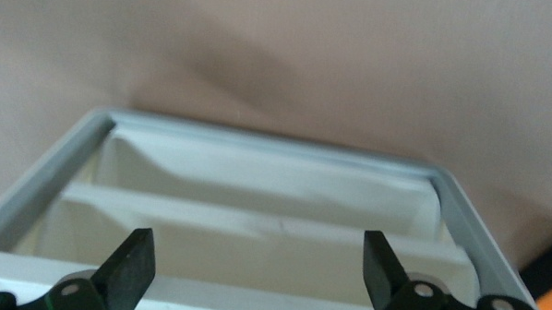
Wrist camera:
From the end effector fingertips to the stacked drawer fronts near 259,226 it is 46 mm.
